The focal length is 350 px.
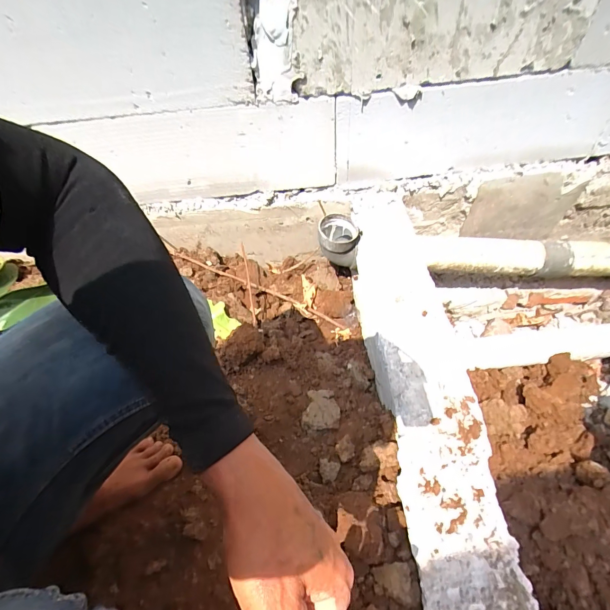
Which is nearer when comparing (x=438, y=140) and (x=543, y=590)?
(x=543, y=590)

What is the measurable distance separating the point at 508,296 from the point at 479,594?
744 mm

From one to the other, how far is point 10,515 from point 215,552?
294 mm

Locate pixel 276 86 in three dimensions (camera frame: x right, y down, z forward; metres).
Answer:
(-0.049, -0.371, 0.593)

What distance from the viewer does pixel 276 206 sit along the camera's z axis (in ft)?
2.622

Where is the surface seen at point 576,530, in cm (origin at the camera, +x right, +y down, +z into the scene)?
(41.4, 34.3, 53.2)

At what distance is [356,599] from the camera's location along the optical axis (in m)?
0.430

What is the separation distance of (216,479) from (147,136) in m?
0.659

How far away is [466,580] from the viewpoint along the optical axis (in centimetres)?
40.9

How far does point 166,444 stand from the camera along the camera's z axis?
0.592m

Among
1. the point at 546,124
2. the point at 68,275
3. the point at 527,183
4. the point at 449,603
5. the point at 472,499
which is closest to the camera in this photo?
the point at 68,275

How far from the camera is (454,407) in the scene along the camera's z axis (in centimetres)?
52.7

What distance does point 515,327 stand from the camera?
1.006 m

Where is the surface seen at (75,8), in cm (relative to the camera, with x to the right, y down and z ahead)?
(-32.1, -41.4, 48.8)

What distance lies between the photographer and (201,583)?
0.478m

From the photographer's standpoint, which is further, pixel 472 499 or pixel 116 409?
pixel 472 499

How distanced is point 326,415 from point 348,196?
0.474m

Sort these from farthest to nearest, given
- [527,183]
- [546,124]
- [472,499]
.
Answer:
[527,183], [546,124], [472,499]

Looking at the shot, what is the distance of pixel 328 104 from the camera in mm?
636

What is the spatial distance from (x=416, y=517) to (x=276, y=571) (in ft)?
1.067

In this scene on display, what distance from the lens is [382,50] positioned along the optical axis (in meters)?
0.559

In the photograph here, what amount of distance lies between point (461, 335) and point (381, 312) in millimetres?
275

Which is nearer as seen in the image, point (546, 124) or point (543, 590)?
point (543, 590)
